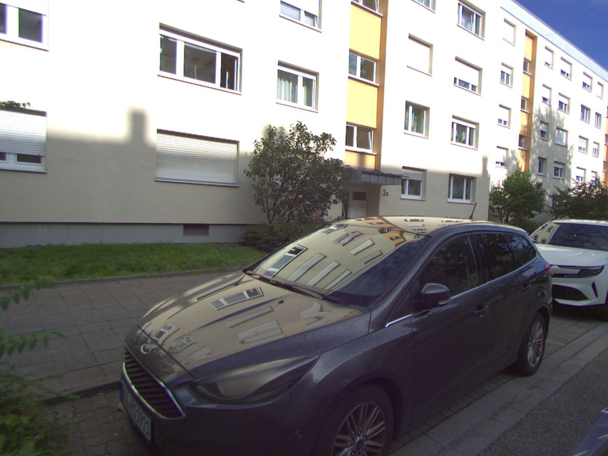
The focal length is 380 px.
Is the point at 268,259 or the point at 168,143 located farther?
the point at 168,143

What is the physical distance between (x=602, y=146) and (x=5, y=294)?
47.2m

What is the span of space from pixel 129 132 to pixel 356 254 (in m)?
8.39

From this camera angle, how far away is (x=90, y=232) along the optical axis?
383 inches

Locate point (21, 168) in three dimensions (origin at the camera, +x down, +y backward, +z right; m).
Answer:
(-1.32, -8.73, -6.45)

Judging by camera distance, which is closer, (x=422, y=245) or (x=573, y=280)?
(x=422, y=245)

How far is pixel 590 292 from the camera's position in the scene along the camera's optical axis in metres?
5.66

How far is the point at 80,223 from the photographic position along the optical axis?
9.62m

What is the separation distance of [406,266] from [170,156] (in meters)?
8.39

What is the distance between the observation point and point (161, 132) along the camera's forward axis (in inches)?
421

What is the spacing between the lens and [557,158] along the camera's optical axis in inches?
1230

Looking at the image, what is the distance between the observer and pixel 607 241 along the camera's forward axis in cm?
677

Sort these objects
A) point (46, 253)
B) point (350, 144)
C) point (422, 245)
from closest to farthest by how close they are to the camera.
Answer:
point (422, 245) < point (46, 253) < point (350, 144)

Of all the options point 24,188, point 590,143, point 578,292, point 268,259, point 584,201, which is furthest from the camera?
point 590,143

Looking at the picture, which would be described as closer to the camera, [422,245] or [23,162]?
[422,245]

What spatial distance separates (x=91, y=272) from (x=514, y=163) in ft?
92.6

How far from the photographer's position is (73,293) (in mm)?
5523

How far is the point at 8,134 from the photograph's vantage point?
8.78 m

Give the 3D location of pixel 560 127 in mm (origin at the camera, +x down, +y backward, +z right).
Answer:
(-8191, -31515, 21683)

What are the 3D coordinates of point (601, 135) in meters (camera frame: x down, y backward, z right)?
(-8.78, -36.56, 29.21)

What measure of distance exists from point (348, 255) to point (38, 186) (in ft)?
27.5

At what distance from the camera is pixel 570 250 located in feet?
20.0

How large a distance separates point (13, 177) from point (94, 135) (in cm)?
196
